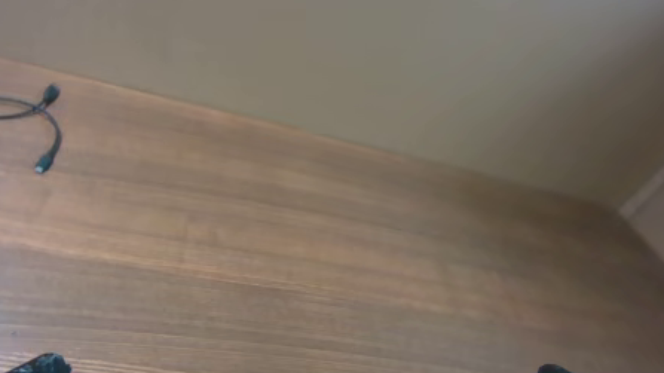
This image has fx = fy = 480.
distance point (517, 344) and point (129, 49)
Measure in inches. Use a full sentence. Point (517, 344) and point (129, 49) are 28.1 inches apart.
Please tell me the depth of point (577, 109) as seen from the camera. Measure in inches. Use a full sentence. The camera's distance to point (577, 109) comes out to 37.0 inches.
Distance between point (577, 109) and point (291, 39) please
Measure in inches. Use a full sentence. In the real scene, point (577, 109) and point (291, 39) are separated by 22.0 inches, point to point.
